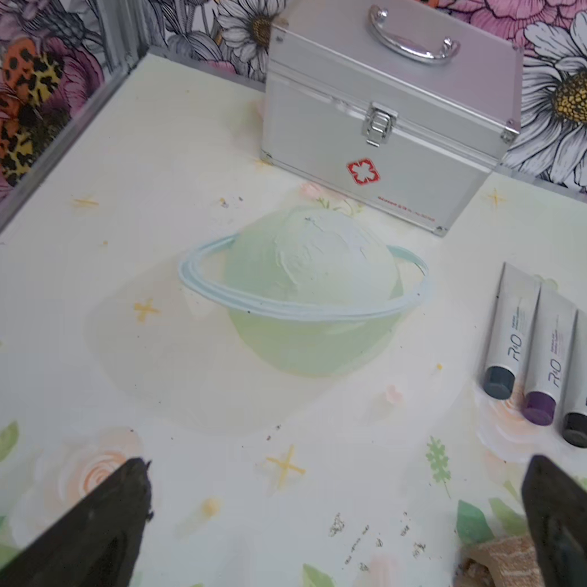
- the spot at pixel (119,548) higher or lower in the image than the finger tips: lower
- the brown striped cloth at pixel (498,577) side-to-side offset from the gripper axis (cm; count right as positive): 11.2
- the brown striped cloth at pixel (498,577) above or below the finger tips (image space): below
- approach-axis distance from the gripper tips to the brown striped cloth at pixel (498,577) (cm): 9.1
